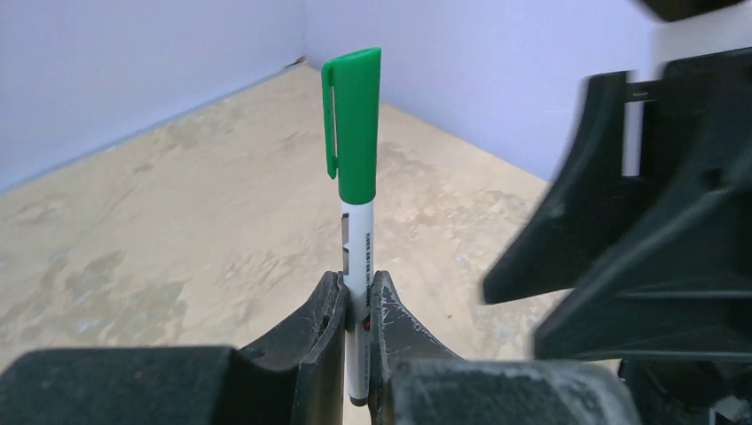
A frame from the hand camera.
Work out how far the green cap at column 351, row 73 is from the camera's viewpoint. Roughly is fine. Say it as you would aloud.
nine centimetres
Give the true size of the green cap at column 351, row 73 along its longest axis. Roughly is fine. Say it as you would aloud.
four centimetres
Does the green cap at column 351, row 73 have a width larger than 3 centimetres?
no
